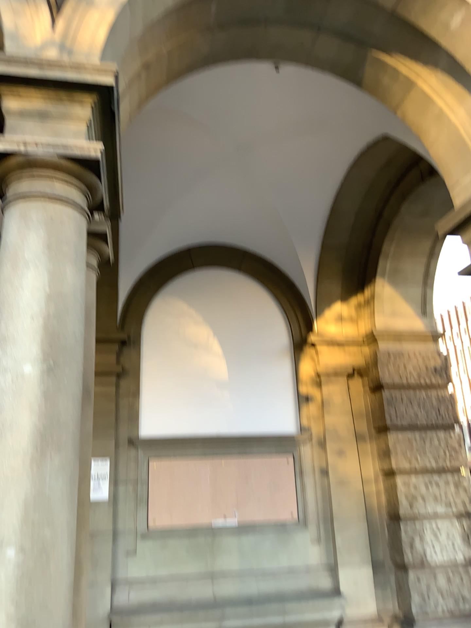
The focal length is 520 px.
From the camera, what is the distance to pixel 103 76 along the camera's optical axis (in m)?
2.39

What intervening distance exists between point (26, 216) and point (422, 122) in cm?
311

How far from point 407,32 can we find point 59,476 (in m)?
3.62

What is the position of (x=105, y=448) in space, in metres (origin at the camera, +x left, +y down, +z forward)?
(0.68, 0.74, 2.74)

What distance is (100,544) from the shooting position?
251 cm

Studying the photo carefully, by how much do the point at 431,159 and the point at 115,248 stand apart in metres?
2.64

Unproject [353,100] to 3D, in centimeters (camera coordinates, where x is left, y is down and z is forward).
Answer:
(-103, -179, 451)

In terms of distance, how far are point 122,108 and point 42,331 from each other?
6.55 feet

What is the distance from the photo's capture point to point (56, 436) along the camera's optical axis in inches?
76.3

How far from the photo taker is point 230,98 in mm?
4613

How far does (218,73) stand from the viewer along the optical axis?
14.1 ft

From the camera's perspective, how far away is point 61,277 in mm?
2135

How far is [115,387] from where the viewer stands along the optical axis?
2855 mm

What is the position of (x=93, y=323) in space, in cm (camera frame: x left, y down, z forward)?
(81, 9, 297)

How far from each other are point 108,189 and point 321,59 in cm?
231

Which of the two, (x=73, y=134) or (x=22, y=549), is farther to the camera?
(x=73, y=134)

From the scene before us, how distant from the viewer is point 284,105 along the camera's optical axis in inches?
184

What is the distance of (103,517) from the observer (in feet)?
8.46

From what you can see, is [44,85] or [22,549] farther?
[44,85]

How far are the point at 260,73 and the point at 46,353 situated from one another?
3336mm
